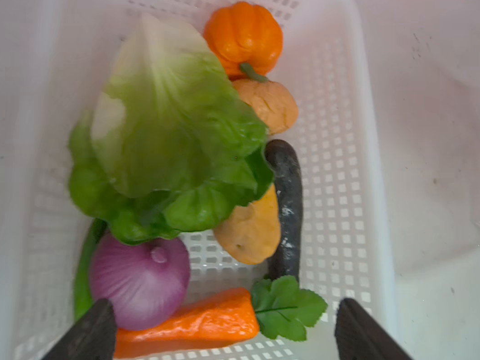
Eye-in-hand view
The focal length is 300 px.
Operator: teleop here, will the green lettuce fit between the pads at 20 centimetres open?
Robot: yes
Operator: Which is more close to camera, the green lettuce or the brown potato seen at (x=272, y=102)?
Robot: the green lettuce
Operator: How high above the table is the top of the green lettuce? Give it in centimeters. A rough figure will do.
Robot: around 13 centimetres
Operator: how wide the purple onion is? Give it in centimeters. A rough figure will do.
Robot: around 7 centimetres
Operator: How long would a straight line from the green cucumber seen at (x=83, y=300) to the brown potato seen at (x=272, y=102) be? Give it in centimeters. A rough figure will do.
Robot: around 22 centimetres
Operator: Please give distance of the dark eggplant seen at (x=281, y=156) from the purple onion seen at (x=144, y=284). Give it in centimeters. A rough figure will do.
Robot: around 16 centimetres
